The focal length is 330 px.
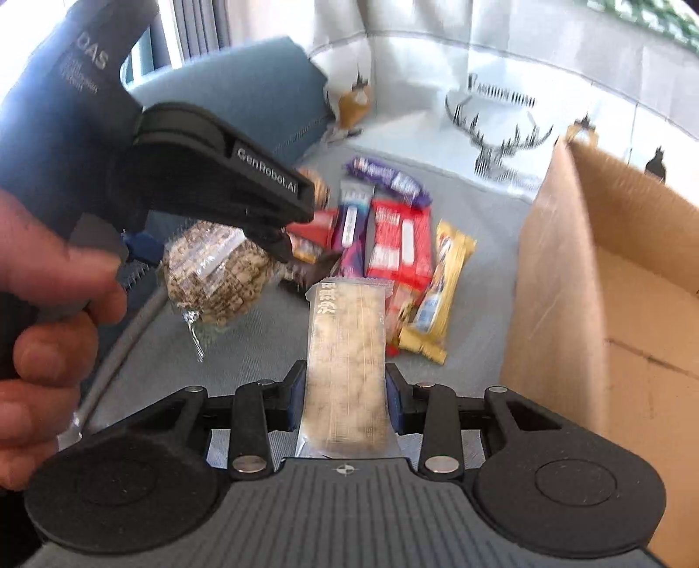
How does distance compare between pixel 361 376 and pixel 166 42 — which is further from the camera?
pixel 166 42

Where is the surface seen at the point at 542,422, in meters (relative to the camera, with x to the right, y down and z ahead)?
(0.051, 0.034, 0.070)

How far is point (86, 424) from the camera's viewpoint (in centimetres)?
19.8

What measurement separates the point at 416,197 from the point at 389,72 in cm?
29.2

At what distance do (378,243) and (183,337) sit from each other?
0.651ft

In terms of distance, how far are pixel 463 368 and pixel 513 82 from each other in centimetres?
48.4

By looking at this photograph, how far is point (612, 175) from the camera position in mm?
224

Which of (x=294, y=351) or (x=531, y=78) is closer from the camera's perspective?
(x=294, y=351)

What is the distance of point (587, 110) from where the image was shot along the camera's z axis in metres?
0.370

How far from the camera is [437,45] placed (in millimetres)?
406

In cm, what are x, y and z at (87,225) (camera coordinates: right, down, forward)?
(-9.2, -2.4, 8.7)

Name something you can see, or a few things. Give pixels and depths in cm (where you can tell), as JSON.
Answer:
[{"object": "long clear-wrapped pale rice bar", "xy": [345, 367]}, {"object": "yellow bar", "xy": [441, 289], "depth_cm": 24.9}, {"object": "open cardboard box", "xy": [611, 280], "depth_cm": 25.7}]

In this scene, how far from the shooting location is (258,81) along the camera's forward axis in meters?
0.326

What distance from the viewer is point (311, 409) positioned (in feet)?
0.390

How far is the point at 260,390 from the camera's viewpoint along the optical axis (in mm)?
91

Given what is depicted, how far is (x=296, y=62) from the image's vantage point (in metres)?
0.377

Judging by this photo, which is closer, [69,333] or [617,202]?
[69,333]

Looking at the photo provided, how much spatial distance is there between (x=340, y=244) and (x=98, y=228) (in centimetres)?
23.3
